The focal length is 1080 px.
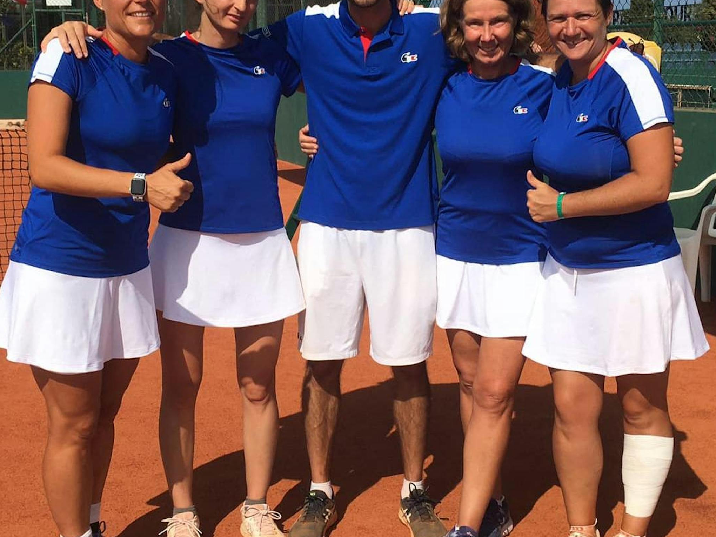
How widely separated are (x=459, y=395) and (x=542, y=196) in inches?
103

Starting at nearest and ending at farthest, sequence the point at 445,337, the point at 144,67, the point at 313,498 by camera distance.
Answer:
the point at 144,67
the point at 313,498
the point at 445,337

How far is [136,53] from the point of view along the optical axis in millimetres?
3262

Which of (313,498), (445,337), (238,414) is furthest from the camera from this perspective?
(445,337)

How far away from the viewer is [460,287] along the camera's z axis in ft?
12.0

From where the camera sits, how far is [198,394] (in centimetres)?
574

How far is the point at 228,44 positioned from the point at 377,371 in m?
2.97

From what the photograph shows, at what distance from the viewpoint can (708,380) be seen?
5.96 metres

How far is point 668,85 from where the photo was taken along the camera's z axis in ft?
30.7

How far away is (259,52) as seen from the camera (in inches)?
143

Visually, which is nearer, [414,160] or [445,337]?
[414,160]

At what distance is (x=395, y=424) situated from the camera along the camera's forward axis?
4.98 meters

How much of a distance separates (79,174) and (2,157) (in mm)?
13649

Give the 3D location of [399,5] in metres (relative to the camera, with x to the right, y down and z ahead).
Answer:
(0.15, -0.94, 3.89)

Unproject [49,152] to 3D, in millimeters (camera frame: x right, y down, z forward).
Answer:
(-860, -323, 3010)

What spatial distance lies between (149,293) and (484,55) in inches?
51.7

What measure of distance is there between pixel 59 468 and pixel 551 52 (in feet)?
6.86

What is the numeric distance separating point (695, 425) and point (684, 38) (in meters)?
4.43

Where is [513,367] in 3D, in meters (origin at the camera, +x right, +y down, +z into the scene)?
(0.52, 0.33, 3.61)

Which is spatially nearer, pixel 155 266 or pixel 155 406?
pixel 155 266

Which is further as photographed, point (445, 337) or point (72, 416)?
point (445, 337)

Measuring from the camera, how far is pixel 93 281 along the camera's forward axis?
319 centimetres

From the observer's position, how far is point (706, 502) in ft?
14.2
